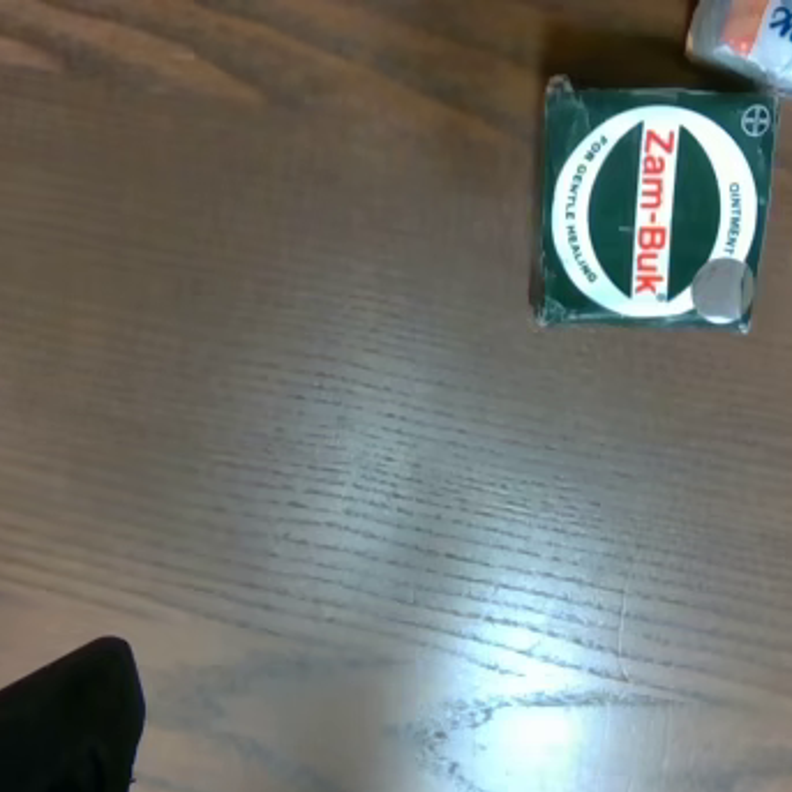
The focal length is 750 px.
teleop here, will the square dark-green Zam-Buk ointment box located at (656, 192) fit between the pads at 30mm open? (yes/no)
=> No.
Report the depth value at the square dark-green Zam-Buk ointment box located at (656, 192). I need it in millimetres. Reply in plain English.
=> Depth: 200mm.
